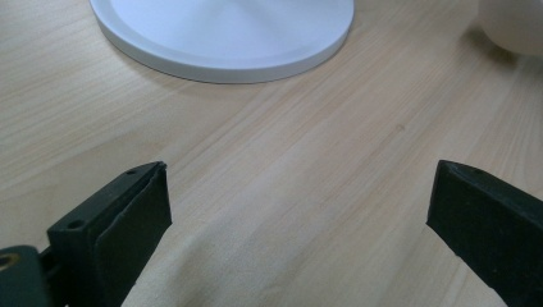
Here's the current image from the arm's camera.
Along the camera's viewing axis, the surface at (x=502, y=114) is 19.7 cm out.
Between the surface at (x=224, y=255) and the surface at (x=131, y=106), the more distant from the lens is the surface at (x=131, y=106).
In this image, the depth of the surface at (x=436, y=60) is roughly 22.1 cm.
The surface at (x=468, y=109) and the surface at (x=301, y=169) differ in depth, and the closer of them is the surface at (x=301, y=169).
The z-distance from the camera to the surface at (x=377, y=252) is 13.6 cm.
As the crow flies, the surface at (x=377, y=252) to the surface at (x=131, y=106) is 15.9 cm.
